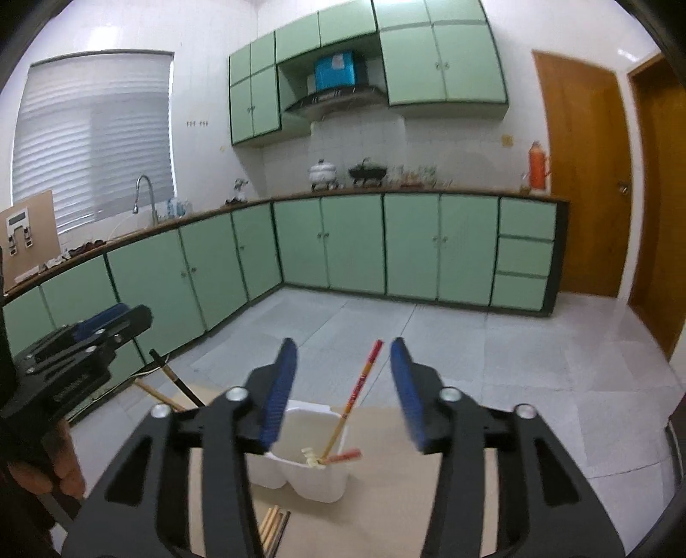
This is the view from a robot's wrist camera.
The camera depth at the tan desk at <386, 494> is 0.24 m.
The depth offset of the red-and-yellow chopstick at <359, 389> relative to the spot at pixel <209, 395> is -0.19 m.
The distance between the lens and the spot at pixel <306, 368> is 1.24 m.
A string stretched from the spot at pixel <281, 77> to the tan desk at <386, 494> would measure 2.52 m.
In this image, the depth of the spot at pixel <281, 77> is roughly 1.69 m.
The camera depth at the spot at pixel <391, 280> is 1.78 m.
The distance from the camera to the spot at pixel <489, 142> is 1.56 m.
